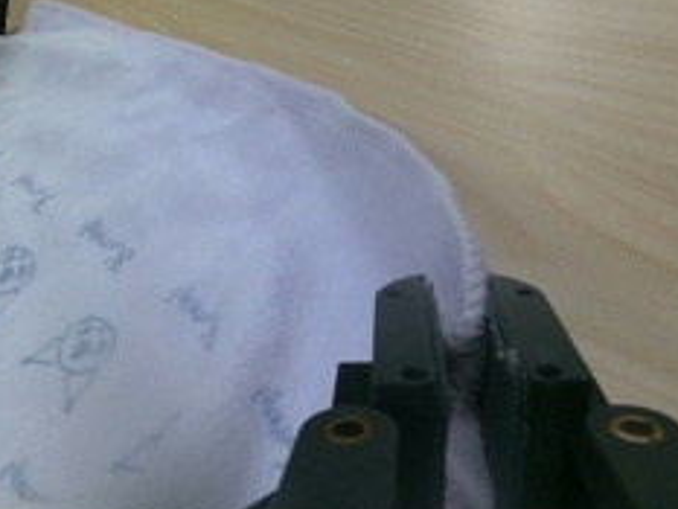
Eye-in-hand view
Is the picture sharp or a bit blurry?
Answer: The picture is a bit blurry, with soft detail throughout.
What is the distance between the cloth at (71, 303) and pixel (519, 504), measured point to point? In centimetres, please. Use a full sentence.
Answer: The 3D distance between the cloth at (71, 303) and pixel (519, 504) comes to 15.7 centimeters.
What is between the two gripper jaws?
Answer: The stitched edge of the pale cloth is between the two jaws.
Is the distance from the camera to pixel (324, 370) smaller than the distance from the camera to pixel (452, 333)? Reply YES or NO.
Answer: NO
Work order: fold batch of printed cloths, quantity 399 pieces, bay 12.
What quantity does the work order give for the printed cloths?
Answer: The work order gives a quantity of 399 pieces.
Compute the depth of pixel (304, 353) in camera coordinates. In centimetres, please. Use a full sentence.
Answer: The distance from the camera to pixel (304, 353) comes out to 15.5 centimeters.
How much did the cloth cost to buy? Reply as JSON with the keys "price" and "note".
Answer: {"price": null, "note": "The photo doesn't show what the cloth cost."}
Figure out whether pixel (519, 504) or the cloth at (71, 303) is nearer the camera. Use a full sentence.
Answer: Between pixel (519, 504) and the cloth at (71, 303), the nearer to the camera turns out to be pixel (519, 504).
